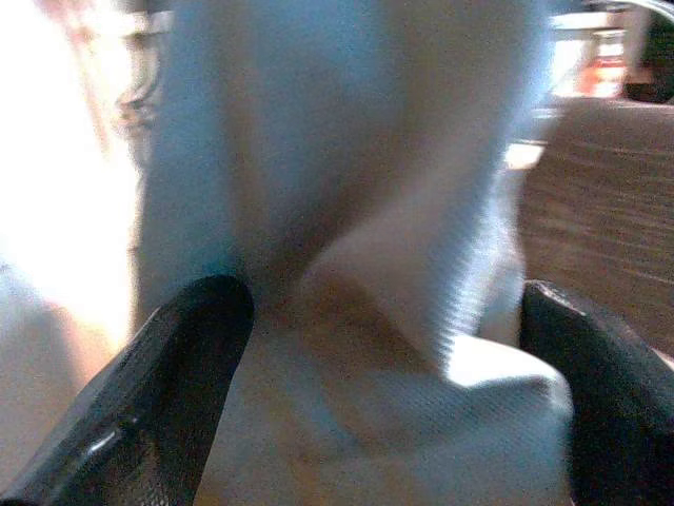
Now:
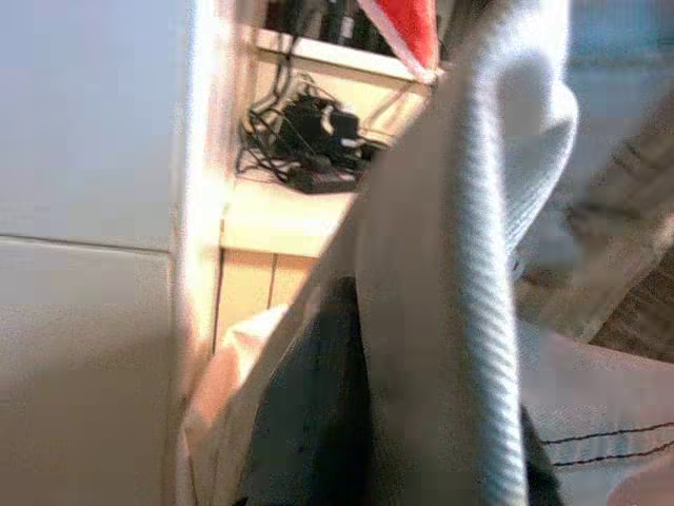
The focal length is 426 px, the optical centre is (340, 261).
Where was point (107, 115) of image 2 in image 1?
out of view
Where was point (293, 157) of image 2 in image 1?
hidden
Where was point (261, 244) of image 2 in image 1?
hidden
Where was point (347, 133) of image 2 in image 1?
hidden
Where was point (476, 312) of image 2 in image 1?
moved
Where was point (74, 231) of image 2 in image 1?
out of view
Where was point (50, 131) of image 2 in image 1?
out of view
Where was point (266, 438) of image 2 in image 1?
on the gripper
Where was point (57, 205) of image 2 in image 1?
out of view
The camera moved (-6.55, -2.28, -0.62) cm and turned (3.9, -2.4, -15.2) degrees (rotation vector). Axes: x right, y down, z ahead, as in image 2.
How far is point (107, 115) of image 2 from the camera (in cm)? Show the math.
In image 1: out of view, so can't triangulate
Depth ≈ 19.4 cm
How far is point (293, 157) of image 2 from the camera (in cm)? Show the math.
In image 1: hidden, so can't triangulate
Depth ≈ 67.9 cm
